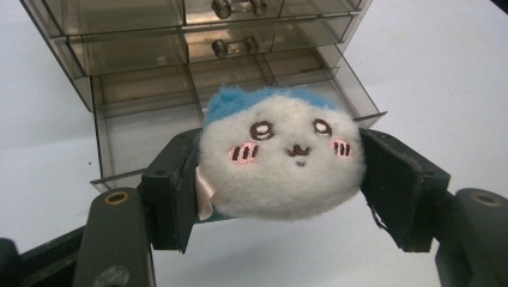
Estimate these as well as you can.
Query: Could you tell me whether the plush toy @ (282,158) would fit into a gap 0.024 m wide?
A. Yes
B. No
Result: B
